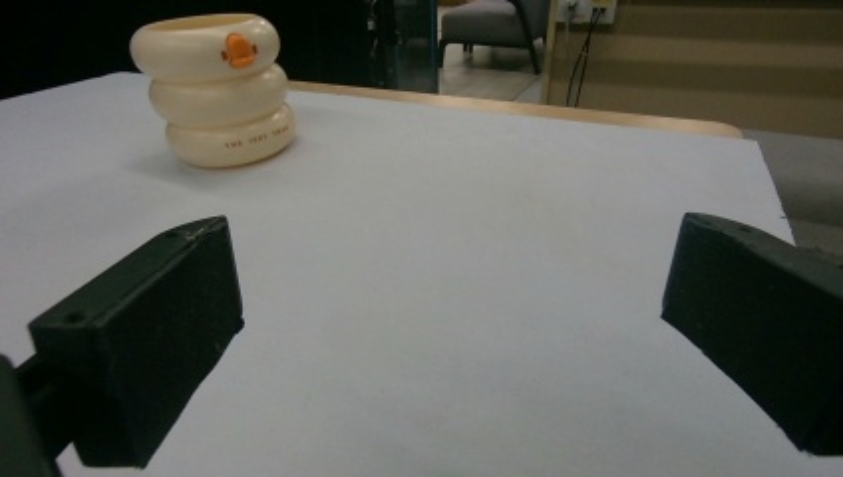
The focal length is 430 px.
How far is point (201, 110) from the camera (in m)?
0.308
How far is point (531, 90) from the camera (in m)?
2.868
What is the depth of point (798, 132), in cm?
117.0
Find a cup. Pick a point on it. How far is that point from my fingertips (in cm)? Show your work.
Where the fingertips would meet: pixel (454, 263), depth ≈ 11.2 cm
Cup: pixel (215, 90), depth ≈ 30.5 cm
Forward = object depth - fingertip depth = 30.5 - 11.2 = 19.3 cm
Right of the fingertips ≈ -15.4 cm
Down from the fingertips ≈ -11.1 cm
Distance = sqrt(forward^2 + right^2 + down^2) = sqrt(19.3^2 + (-15.4)^2 + (-11.1)^2) = 27.1 cm
